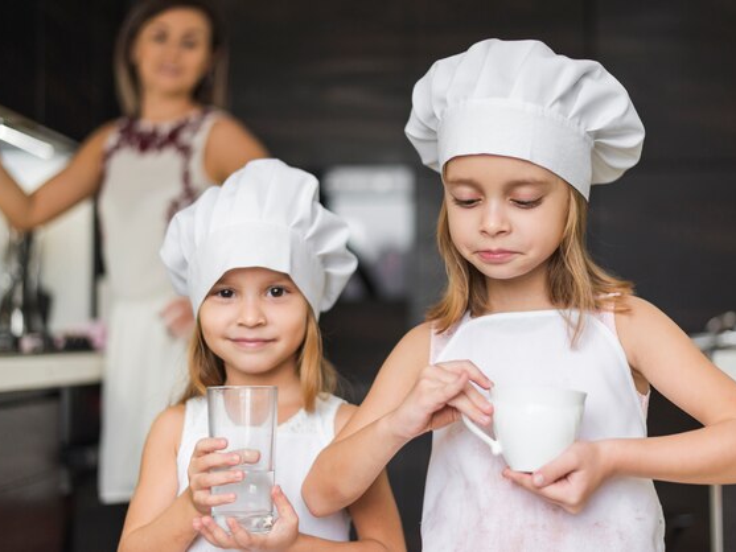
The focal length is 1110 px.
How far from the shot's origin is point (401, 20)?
13.9 feet

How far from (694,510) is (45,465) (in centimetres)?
173

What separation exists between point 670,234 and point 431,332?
284 cm

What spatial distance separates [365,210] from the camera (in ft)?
13.9

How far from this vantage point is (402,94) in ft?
13.8

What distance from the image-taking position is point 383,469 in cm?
141

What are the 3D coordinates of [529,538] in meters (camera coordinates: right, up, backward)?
(0.19, -0.31, -1.31)

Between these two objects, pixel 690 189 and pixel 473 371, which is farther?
pixel 690 189

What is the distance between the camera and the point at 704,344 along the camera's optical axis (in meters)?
3.04

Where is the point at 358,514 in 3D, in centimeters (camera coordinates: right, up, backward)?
(-1, -32, -149)

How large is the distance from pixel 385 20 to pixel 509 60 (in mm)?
3022

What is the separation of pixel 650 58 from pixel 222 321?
2957 millimetres

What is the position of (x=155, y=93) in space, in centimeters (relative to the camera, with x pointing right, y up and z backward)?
(-47, 40, -245)

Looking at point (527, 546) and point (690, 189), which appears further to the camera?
point (690, 189)

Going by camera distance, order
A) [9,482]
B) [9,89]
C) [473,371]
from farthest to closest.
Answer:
[9,89]
[9,482]
[473,371]

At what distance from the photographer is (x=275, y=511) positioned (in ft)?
4.23

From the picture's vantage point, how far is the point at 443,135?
133cm

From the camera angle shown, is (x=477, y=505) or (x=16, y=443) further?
(x=16, y=443)

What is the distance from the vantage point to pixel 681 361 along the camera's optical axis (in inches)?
49.5

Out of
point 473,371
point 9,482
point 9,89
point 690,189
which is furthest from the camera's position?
point 690,189

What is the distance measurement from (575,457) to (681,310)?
10.1 ft

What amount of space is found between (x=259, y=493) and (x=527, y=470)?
0.30 m

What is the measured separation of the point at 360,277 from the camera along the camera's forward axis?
423 centimetres
